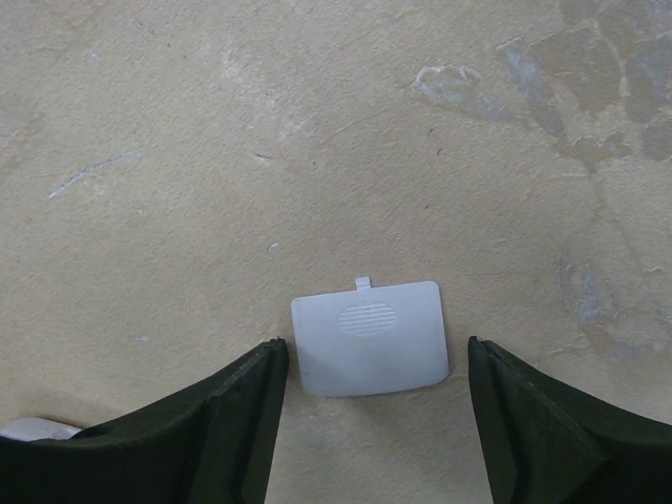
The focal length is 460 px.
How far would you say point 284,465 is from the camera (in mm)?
165

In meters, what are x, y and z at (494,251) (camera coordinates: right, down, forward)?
(0.051, 0.000, 0.144)

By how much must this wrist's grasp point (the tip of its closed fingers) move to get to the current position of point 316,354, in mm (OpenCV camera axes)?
(-20, 5, 3)

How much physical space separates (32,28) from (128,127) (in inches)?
1.67

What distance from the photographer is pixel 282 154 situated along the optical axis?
0.491 ft

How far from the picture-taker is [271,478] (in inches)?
6.54

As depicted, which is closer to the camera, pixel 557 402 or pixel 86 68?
pixel 557 402

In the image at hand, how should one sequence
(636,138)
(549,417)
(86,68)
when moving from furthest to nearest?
(86,68), (636,138), (549,417)

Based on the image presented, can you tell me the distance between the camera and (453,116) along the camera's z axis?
140mm

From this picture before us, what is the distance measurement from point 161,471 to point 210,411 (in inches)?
0.76

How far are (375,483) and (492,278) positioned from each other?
84 millimetres

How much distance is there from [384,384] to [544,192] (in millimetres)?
81

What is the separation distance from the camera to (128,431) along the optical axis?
72 mm

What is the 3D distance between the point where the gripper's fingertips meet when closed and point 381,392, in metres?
0.02

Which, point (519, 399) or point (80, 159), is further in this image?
point (80, 159)

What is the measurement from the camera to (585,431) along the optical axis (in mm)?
63

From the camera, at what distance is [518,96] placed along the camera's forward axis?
0.449 ft

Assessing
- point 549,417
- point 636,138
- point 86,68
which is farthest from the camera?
point 86,68

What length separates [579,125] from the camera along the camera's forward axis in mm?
135

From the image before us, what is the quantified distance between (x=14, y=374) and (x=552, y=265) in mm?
192

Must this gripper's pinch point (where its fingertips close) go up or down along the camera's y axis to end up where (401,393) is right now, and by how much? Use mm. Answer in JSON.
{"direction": "down", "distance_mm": 20}

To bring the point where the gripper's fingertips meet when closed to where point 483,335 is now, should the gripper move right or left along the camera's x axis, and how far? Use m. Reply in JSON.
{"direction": "right", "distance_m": 0.036}

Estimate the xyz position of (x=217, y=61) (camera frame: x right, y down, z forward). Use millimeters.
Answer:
(-37, -60, 149)

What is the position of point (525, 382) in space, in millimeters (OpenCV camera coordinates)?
(40, 28, 92)

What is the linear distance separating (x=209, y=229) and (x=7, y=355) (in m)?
0.09

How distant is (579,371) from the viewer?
0.14 meters

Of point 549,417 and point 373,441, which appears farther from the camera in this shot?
point 373,441
